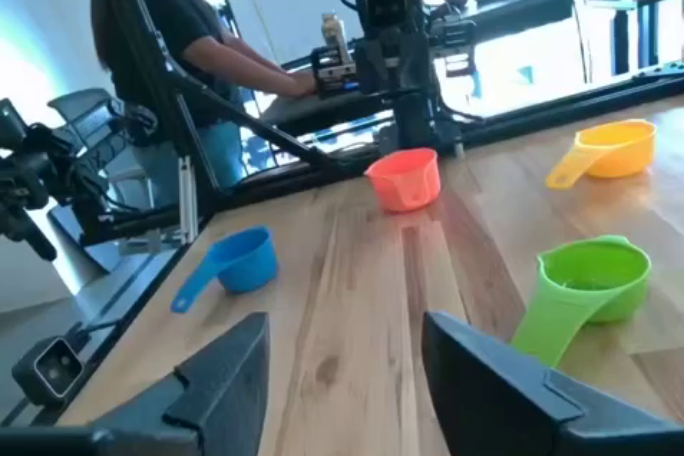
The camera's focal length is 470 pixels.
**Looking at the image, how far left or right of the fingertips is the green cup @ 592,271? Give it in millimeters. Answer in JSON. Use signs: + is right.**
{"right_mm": 198}

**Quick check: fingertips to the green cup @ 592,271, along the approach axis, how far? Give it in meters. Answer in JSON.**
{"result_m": 0.217}

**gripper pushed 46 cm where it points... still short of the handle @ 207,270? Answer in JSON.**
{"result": false}

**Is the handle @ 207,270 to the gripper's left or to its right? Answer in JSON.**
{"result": "left"}

